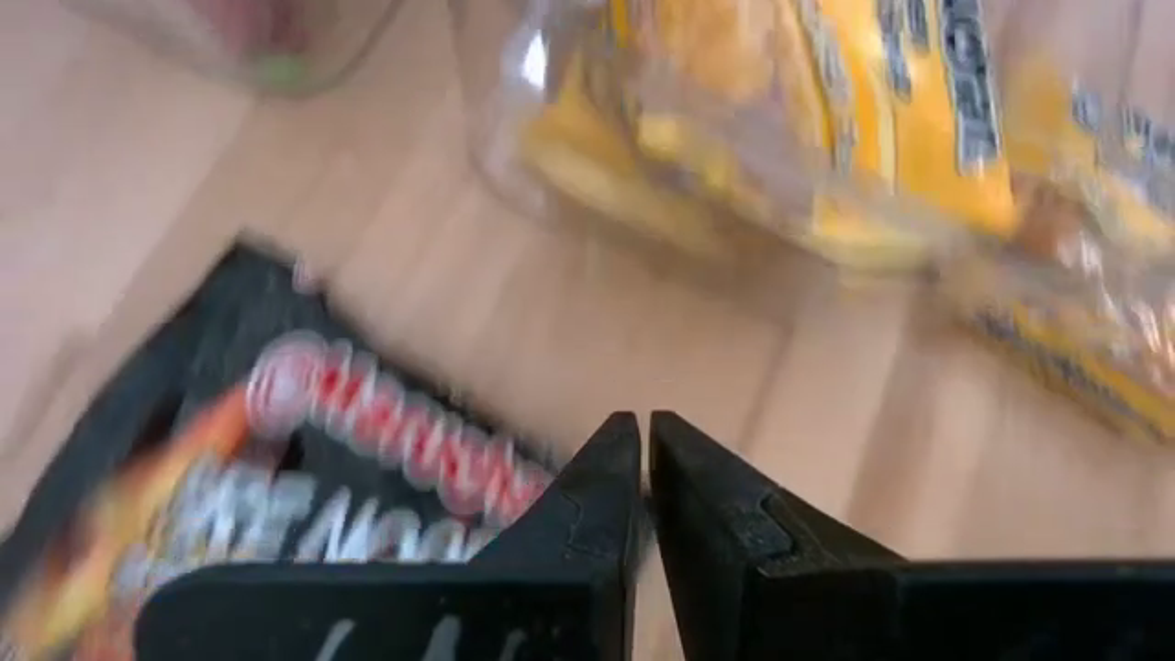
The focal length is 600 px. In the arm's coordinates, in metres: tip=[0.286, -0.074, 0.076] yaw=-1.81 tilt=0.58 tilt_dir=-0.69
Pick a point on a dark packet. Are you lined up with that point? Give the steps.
Dark packet: at (239, 467)
Spot straight below the gripper: (554, 439)
Offset right in the picture ≈ -0.082 m
Offset up in the picture ≈ -0.007 m
Picture right, in the arm's axes = (cos(yaw), sin(yaw)) = (cos(-1.81), sin(-1.81)) = (-0.237, -0.972)
Picture up, in the arm's axes = (-sin(yaw), cos(yaw)) = (0.972, -0.237)
Move = offset right · picture right + offset up · picture up = -0.082 · (-0.237, -0.972) + (-0.007) · (0.972, -0.237) = (0.013, 0.081) m
Goal = tip + move = (0.286, -0.074) + (0.013, 0.081) = (0.299, 0.007) m
Length of the move = √(0.013² + 0.081²) = 0.082 m
Lined up (within 0.02 m)? 0.082 ≥ 0.02, so no
